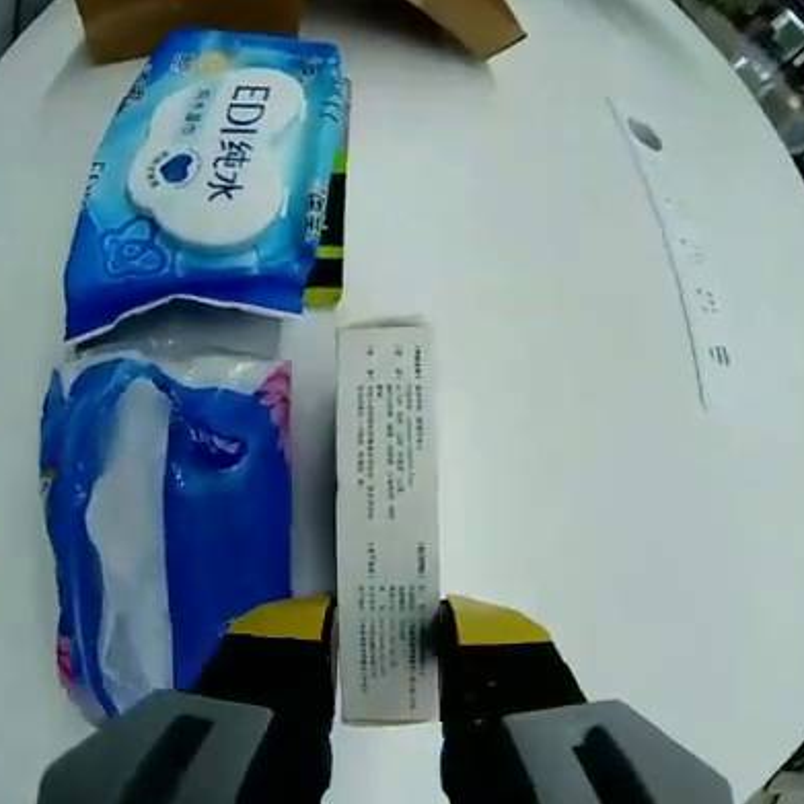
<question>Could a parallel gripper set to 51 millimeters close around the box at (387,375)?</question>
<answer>Yes</answer>
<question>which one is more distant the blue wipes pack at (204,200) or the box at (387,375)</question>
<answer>The blue wipes pack lies farther out.</answer>
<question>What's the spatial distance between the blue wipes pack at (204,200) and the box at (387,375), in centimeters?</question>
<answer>My estimate is 10.5 centimeters.</answer>
